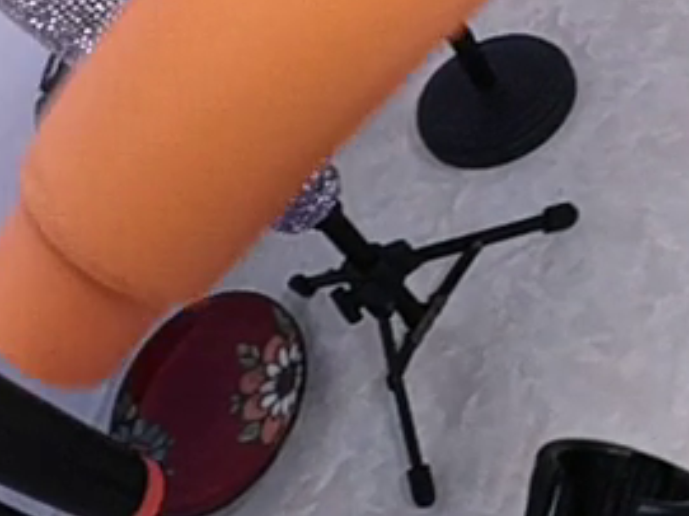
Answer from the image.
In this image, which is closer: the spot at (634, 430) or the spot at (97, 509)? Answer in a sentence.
It looks like the spot at (97, 509) is nearer.
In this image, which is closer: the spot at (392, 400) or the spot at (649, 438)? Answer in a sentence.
It looks like the spot at (649, 438) is nearer.
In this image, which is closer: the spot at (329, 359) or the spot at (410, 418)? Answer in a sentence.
It looks like the spot at (410, 418) is nearer.
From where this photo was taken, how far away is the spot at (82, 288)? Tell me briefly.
Around 105mm.
